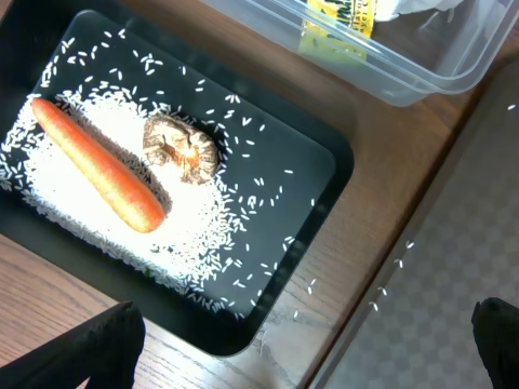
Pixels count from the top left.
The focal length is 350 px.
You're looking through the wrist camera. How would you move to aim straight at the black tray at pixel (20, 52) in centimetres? Go 22.4 cm to the left and 5.3 cm up.
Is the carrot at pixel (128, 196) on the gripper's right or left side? The answer is left.
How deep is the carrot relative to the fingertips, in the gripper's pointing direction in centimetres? The carrot: 16.3 cm.
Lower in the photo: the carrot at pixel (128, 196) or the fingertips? In the photo, the fingertips appear lower than the carrot at pixel (128, 196).
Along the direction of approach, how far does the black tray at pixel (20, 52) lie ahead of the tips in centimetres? The black tray at pixel (20, 52) is 21.8 cm ahead.
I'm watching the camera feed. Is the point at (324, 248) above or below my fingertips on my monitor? In the photo, the point at (324, 248) is above the fingertips.
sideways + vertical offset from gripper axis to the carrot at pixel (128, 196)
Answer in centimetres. The in-plane displacement from the gripper axis to the carrot at pixel (128, 196) amounts to 13.5 cm to the left and 4.4 cm down.
